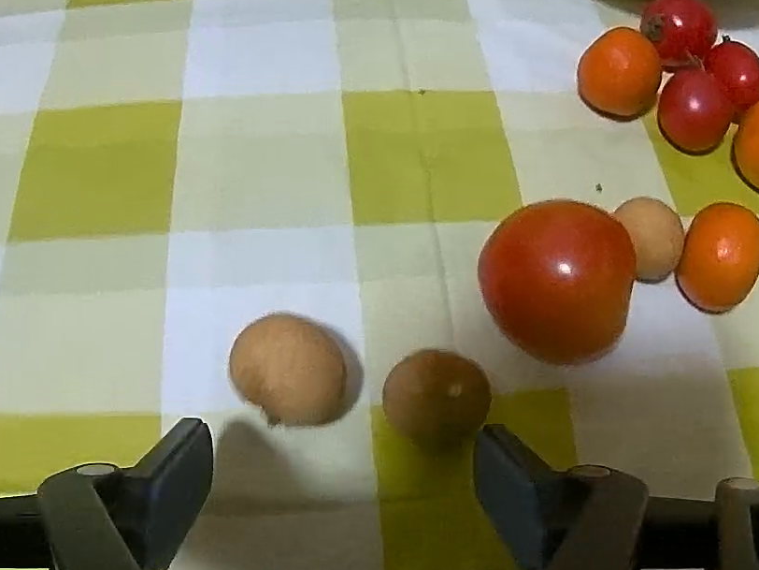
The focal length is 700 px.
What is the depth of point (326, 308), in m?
0.20
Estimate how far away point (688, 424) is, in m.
0.18
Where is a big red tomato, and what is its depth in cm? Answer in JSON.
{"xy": [560, 263], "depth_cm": 16.5}
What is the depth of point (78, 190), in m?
0.21
